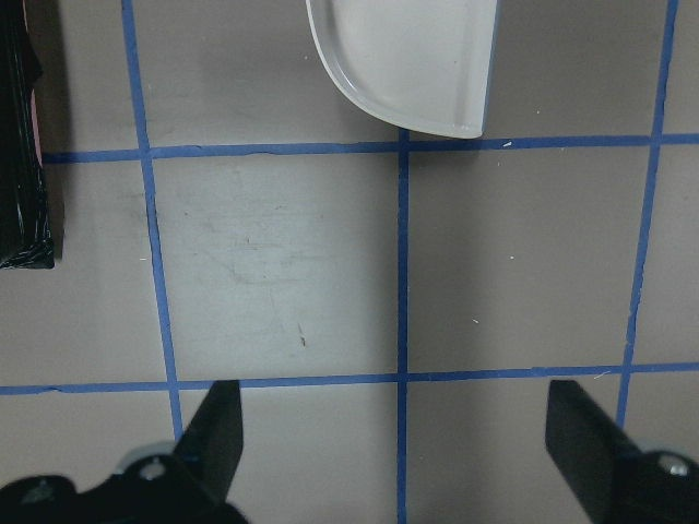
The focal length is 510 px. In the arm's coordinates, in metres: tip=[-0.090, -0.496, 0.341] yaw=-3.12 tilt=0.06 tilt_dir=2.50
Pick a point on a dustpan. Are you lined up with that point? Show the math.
Dustpan: pixel (409, 59)
Where the gripper would land: (360, 215)
Offset right in the image ≈ 0.044 m
Offset up in the image ≈ 0.139 m
Image right, in the arm's axes = (cos(yaw), sin(yaw)) = (cos(-3.12), sin(-3.12)) = (-1.000, -0.022)
Image up, in the arm's axes = (-sin(yaw), cos(yaw)) = (0.022, -1.000)
Move = offset right * image right + offset up * image up = 0.044 * (-1.000, -0.022) + 0.139 * (0.022, -1.000) = (-0.041, -0.140) m
New position = tip + move = (-0.090, -0.496) + (-0.041, -0.140) = (-0.131, -0.636) m
Length of the move = sqrt((-0.041)^2 + (-0.140)^2) = 0.146 m
Lined up (within 0.02 m)? 0.146 >= 0.02, so no
